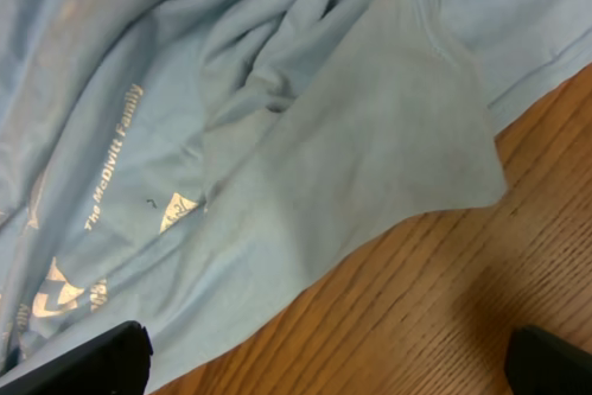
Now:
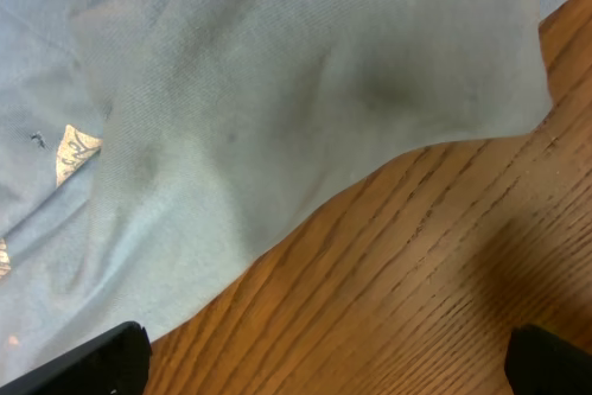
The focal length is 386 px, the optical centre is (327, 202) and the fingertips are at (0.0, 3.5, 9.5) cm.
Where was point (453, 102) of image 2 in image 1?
[442, 184]
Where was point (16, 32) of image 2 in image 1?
[147, 132]
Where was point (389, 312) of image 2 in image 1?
[399, 339]
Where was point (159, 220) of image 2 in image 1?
[235, 261]
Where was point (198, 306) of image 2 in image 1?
[253, 329]
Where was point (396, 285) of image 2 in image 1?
[404, 316]
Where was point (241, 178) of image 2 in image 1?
[299, 232]
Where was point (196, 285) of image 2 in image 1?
[256, 311]
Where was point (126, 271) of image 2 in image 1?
[203, 300]
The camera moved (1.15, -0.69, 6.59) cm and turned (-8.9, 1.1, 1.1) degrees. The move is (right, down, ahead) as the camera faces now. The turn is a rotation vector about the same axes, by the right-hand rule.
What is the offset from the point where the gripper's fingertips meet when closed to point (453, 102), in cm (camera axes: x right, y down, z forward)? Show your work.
In image 1: (442, 184)
Lens distortion: small
With the camera's turn undone = (442, 184) rotated by (8.9, -1.1, -1.1) degrees = (435, 121)
Parallax in y = 121 - 102 = 19 px
Pixels from centre = 121 - 202 = -81 px
Depth = (focal length * move down - pixels from centre * move ahead) / parallax = (386 * (-0.69) - (-81) * 6.59) / 19 = (-266.34 - (-533.79)) / 19 = 267.45 / 19 = 14.1 cm
Right of the camera = (x - centre x) * depth / focal length = (453 - 327) * 14.1 / 386 = 4.6 cm
Down from the camera = (y - centre y) * depth / focal length = (102 - 202) * 14.1 / 386 = -3.7 cm
From the fingertips = (right, down, depth) - fingertips = (4.6, -3.7, 14.1) - (0.0, 3.5, 9.5) = (4.6, -7.2, 4.6) cm
Would the fingertips close on that exact spot? no
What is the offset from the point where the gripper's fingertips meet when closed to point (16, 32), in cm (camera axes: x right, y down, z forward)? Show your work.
In image 1: (147, 132)
Lens distortion: small
With the camera's turn undone = (147, 132) rotated by (8.9, -1.1, -1.1) degrees = (128, 71)
Parallax in x = 128 - 16 = 112 px
Pixels from centre = 128 - 327 = -199 px
Depth = (focal length * move right - pixels from centre * move ahead) / parallax = (386 * 1.15 - (-199) * 6.59) / 112 = (443.9 - (-1311.41)) / 112 = 1755.31 / 112 = 15.7 cm
Right of the camera: about -12.9 cm
Down from the camera: about -7.0 cm
From the fingertips = (right, down, depth) - fingertips = (-12.9, -7.0, 15.7) - (0.0, 3.5, 9.5) = (-12.9, -10.5, 6.2) cm
Would the fingertips close on that exact spot? no
